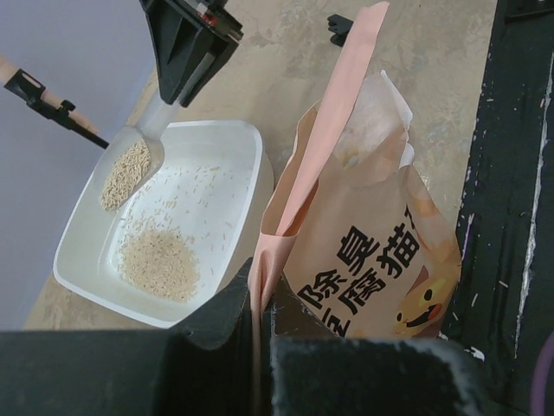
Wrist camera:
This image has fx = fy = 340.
- Calculate the distance from pixel x=510, y=46 to pixel x=480, y=139.
A) 91.0 centimeters B) 24.5 centimeters C) 12.7 centimeters D) 47.2 centimeters
- C)
- How much farther from the camera is pixel x=12, y=148 than pixel x=510, y=46?
A) 46.1 centimeters B) 23.7 centimeters
- B)
- What is the depth value of pixel x=480, y=139?
A) 16.9 centimeters B) 36.2 centimeters C) 77.8 centimeters D) 7.9 centimeters
- B)
- Tell me how far it is between pixel x=127, y=282 and pixel x=331, y=14.
A) 56.0 centimeters B) 29.2 centimeters C) 8.0 centimeters D) 15.2 centimeters
- A)
- Depth order question: does pixel x=146, y=300 come after pixel x=138, y=97 going away from the camera?
A) Yes B) No
- B)
